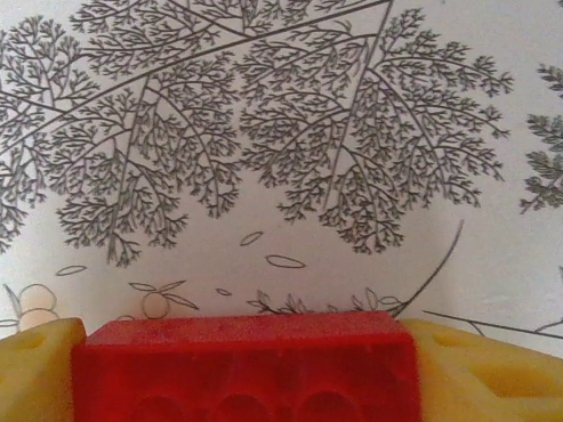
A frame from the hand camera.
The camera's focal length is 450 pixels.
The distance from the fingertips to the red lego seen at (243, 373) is 10 millimeters.
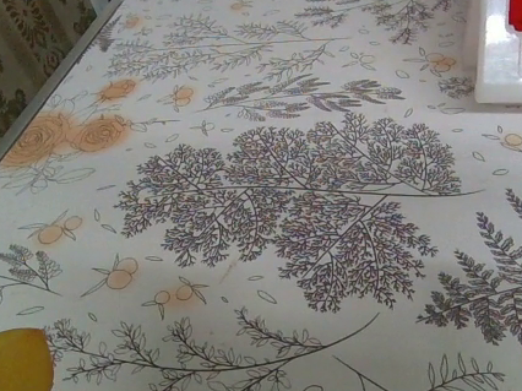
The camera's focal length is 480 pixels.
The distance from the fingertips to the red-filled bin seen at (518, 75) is 155 millimeters.
